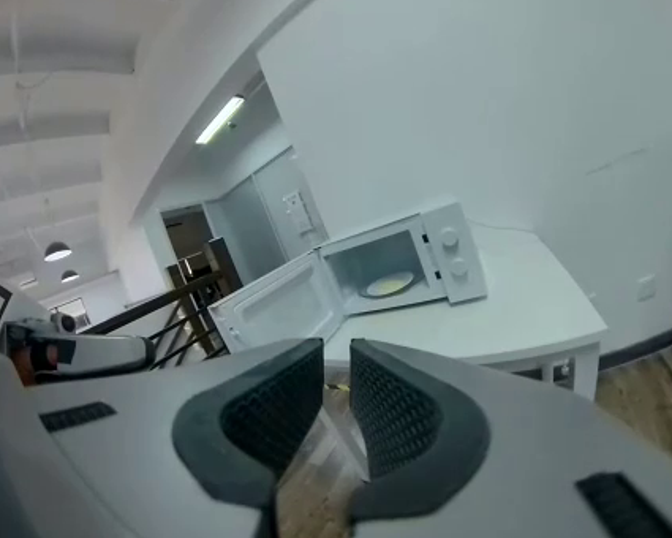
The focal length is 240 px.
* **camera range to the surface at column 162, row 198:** 344.7cm.
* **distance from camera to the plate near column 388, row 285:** 73.3cm.
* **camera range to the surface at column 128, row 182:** 238.1cm.
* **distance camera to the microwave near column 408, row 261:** 79.2cm.
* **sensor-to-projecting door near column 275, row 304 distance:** 58.9cm.
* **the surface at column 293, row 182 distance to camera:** 342.6cm.
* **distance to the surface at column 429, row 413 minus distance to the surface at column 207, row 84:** -108.7cm.
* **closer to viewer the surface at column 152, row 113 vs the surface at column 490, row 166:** The surface at column 490, row 166.
